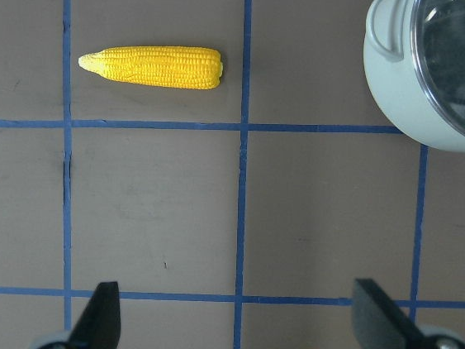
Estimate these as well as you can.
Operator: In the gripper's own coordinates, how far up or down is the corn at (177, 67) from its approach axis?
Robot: 12.7 cm up
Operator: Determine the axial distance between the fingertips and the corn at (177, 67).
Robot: 31.9 cm
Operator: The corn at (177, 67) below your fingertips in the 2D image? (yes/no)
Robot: no
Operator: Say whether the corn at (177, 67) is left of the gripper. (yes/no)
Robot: yes
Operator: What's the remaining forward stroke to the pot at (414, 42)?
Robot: 22.3 cm
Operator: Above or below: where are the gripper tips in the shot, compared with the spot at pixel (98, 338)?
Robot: above
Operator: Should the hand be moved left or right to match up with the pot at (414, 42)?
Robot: right
